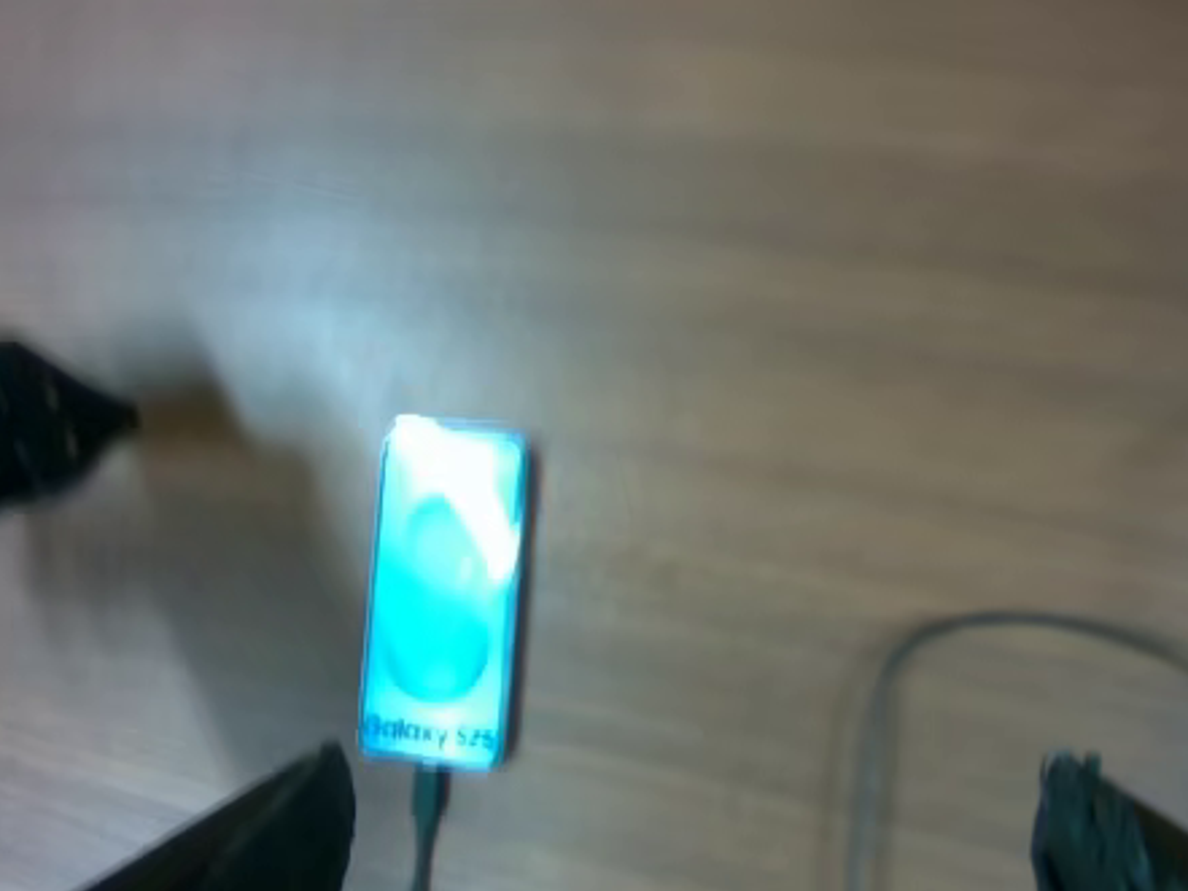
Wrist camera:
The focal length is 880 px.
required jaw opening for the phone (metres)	0.072
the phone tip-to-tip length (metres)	0.151
